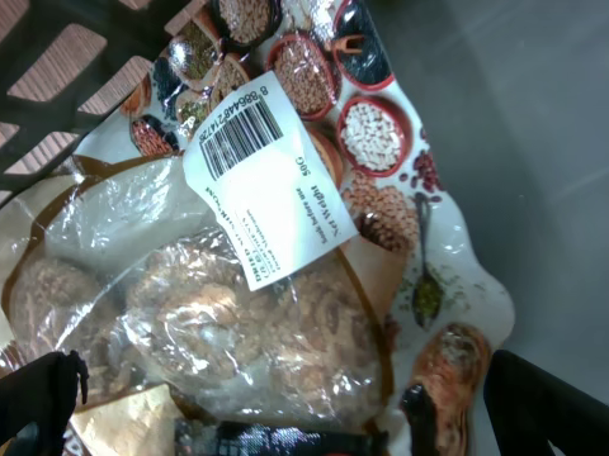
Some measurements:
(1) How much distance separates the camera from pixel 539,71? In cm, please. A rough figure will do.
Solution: It's 13 cm away.
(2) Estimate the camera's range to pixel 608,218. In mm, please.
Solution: 133 mm from the camera.
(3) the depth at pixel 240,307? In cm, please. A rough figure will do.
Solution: 12 cm from the camera.
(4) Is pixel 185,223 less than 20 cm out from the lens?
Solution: Yes.
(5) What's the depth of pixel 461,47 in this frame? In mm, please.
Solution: Maybe 132 mm.
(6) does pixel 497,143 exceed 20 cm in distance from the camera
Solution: No.
